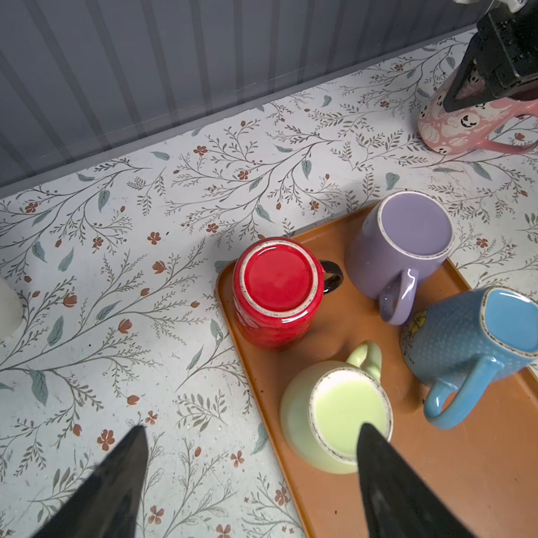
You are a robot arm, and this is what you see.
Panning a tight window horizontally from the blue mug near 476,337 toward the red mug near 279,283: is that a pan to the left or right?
left

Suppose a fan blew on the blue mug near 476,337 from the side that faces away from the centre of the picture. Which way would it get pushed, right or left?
left

